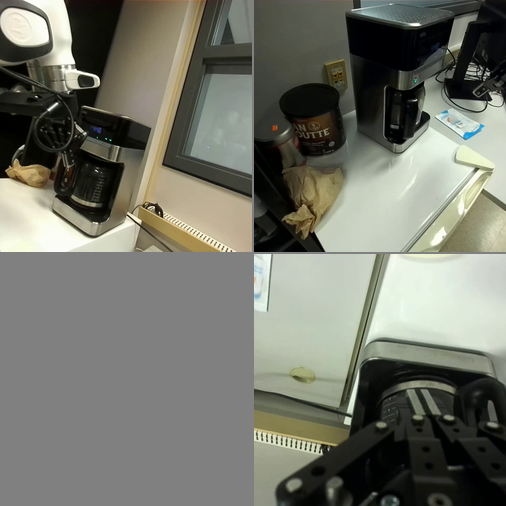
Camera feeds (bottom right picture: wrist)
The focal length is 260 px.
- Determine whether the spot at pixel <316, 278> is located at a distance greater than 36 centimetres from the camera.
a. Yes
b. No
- a
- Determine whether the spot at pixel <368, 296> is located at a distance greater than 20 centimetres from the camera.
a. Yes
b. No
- a
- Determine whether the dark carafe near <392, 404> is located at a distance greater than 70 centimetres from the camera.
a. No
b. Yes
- a
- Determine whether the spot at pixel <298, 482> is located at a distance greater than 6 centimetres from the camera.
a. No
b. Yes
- b
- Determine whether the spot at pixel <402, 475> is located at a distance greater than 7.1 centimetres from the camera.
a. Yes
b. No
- a
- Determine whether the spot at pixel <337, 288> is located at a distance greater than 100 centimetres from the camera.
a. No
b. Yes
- a
